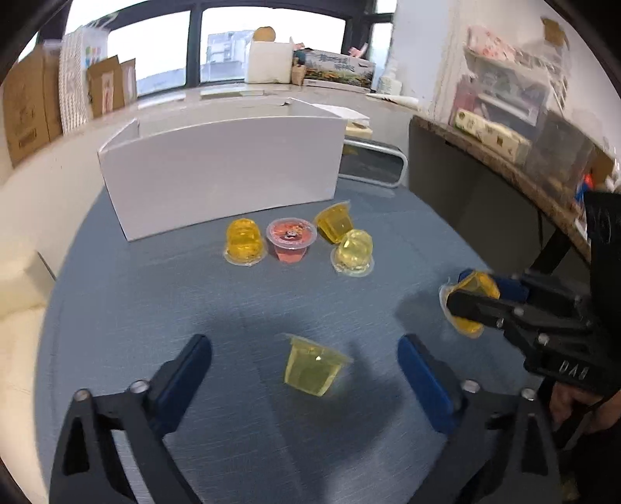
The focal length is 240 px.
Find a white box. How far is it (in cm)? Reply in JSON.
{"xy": [225, 156], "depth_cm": 22.0}
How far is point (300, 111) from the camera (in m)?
0.339
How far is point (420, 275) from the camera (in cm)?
24.2
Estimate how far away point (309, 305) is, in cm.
20.3
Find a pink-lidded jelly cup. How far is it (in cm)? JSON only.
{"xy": [292, 235], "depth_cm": 21.8}
